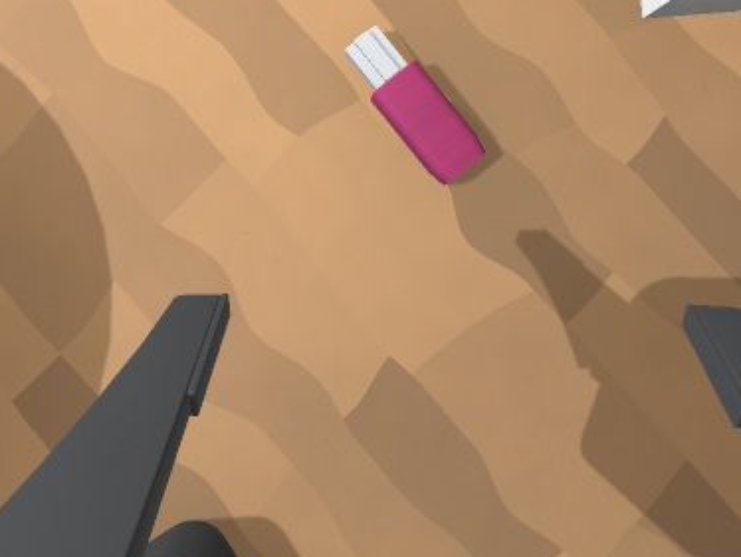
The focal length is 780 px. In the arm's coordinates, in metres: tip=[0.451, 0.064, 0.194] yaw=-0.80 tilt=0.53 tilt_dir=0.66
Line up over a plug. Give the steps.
Plug: pixel (415, 108)
Spot straight below the gripper: (399, 264)
Error right in the picture ≈ 0.003 m
Error up in the picture ≈ 0.046 m
Picture right, in the arm's axes = (cos(yaw), sin(yaw)) = (cos(-0.80), sin(-0.80)) = (0.697, -0.717)
Picture up, in the arm's axes = (-sin(yaw), cos(yaw)) = (0.717, 0.697)
Move = error right * picture right + error up * picture up = 0.003 * (0.697, -0.717) + 0.046 * (0.717, 0.697) = (0.035, 0.030) m
Goal = tip + move = (0.451, 0.064) + (0.035, 0.030) = (0.486, 0.094) m
Distance to move = sqrt(0.035^2 + 0.030^2) = 0.046 m
Lined up to begin with (within 0.02 m)? 0.046 >= 0.02, so no
